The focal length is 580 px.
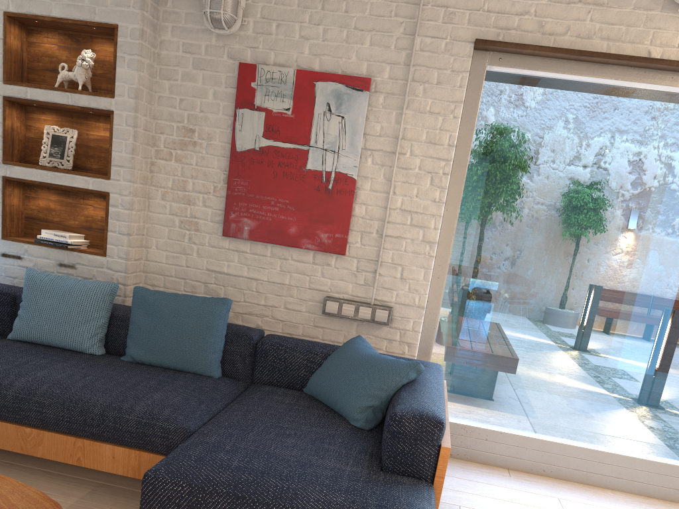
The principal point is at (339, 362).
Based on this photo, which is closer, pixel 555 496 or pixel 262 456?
pixel 262 456

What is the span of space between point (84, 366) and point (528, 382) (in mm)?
2457

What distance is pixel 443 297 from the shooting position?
3.42 metres

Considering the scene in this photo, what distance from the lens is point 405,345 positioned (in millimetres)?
3417

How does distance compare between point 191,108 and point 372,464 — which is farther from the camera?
point 191,108

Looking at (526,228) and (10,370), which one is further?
(526,228)

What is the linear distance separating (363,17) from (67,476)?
9.06 feet

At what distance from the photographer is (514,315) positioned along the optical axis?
338cm

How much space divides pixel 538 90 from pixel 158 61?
2126 millimetres

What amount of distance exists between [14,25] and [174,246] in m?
1.49

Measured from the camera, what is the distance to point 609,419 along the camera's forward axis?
3.41 m

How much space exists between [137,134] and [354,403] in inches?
78.8

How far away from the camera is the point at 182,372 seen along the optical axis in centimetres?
298

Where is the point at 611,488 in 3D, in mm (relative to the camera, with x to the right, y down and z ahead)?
(1615, 753, 3439)

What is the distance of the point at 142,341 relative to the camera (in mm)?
3002

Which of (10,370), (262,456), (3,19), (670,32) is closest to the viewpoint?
(262,456)

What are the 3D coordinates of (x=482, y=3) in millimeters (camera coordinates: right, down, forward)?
(735, -1846, 2975)

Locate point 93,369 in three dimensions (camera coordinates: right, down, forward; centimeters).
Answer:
(-120, 4, 281)

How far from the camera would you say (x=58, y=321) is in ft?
9.97

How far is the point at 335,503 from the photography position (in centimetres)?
193

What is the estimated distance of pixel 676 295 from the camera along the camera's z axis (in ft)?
10.5

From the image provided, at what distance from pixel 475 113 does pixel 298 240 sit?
1.19 meters

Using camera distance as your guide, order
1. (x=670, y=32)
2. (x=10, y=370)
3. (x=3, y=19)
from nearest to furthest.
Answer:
1. (x=10, y=370)
2. (x=670, y=32)
3. (x=3, y=19)
